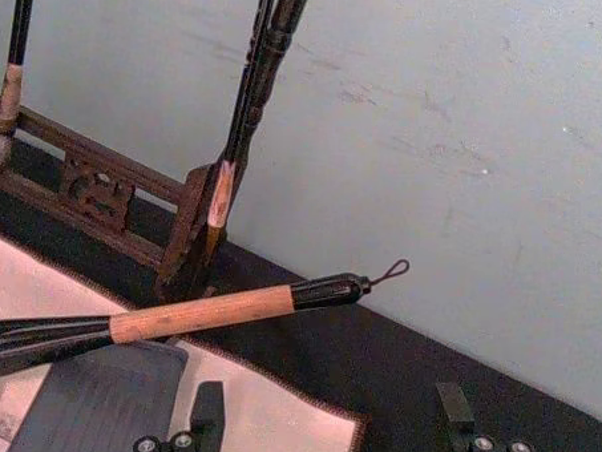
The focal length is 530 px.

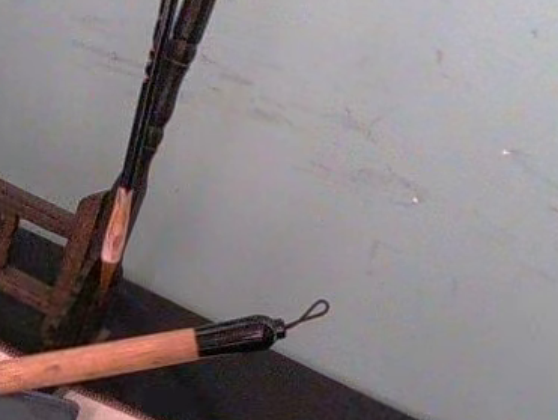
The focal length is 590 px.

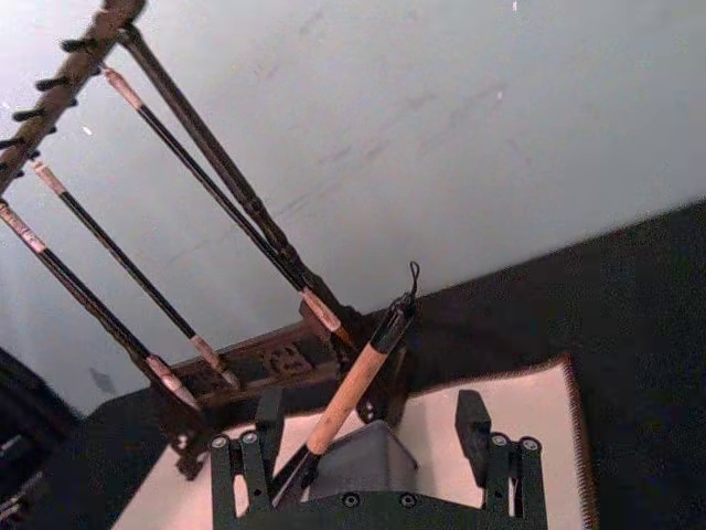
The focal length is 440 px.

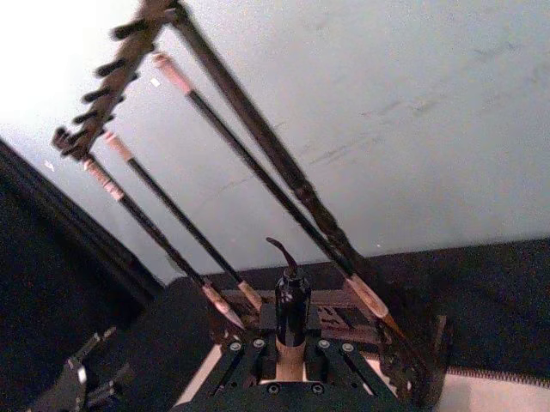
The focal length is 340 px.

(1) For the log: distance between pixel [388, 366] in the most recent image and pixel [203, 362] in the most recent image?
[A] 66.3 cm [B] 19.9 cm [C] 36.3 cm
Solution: C
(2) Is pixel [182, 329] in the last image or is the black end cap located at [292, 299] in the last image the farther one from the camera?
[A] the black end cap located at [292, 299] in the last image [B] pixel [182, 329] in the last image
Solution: B
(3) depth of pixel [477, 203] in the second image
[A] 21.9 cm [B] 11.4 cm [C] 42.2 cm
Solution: C
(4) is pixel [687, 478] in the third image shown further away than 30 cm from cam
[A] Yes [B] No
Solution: B
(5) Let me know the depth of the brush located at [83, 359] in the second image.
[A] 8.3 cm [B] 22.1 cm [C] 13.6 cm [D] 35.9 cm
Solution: B
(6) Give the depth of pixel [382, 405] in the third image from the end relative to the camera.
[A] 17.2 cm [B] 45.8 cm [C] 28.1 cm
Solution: B
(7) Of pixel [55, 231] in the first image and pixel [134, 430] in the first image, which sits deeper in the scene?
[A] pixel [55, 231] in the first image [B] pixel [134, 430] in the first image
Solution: A
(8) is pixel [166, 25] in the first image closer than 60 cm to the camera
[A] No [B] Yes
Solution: B
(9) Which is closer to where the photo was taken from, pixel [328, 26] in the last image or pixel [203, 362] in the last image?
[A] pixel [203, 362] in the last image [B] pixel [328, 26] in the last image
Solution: B
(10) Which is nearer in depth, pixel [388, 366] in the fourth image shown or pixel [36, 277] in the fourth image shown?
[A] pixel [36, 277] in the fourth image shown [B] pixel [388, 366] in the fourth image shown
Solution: B
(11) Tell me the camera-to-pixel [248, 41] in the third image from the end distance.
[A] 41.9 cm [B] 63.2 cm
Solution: A
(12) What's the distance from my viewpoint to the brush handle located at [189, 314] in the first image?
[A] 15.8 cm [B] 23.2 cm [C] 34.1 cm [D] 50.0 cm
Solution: B
